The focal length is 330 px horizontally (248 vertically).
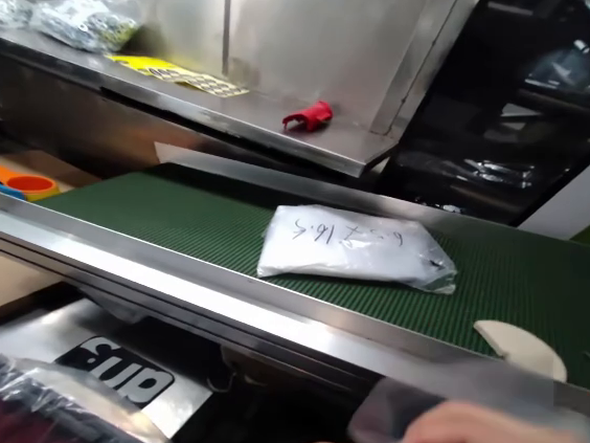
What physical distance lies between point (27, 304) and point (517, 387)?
2.275 feet

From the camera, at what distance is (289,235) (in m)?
0.431

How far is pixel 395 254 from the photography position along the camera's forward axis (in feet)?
1.344

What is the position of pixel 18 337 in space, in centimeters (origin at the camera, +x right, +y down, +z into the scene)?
(-42.6, 23.7, 50.1)

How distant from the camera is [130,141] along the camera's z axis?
32.22 inches

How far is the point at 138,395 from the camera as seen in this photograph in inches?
16.86

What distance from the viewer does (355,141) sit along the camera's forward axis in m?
0.535

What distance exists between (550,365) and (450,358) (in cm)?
9.6

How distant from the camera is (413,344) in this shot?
0.282 meters

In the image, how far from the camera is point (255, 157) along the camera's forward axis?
67.2 centimetres

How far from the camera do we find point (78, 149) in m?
0.928

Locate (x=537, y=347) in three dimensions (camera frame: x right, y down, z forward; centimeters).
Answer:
(23.4, 15.8, 28.3)

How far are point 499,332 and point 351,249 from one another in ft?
0.650

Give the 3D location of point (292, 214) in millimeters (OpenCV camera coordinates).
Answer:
(-3, -11, 487)

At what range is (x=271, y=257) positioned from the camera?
39.5cm
